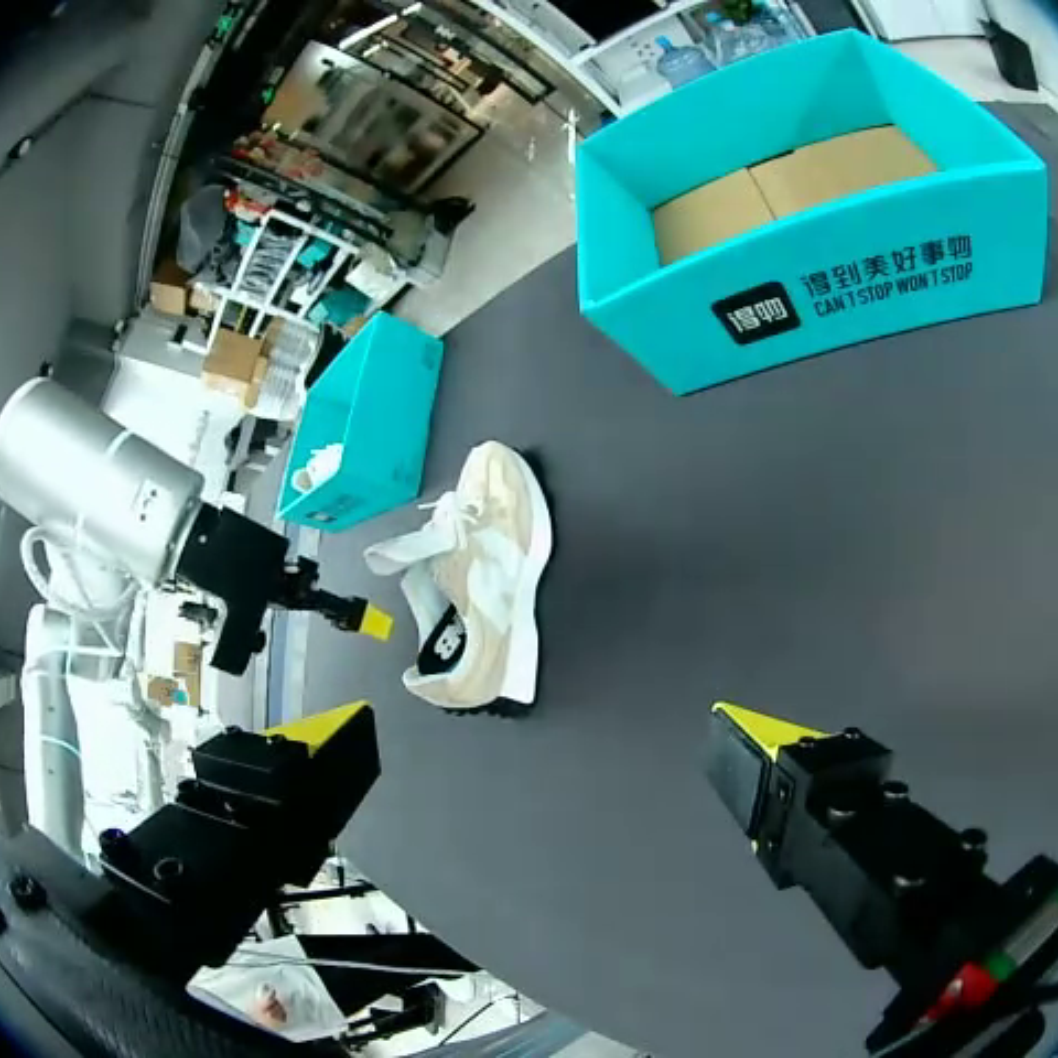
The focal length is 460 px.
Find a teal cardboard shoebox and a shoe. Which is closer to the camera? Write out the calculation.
Teal cardboard shoebox: pixel (721, 263), depth ≈ 24.1 cm
Shoe: pixel (477, 560), depth ≈ 42.7 cm
Compare the depths: 24.1 < 42.7
Closer to the camera: teal cardboard shoebox
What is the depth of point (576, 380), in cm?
50.0
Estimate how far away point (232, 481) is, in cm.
391.3
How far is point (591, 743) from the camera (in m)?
0.386
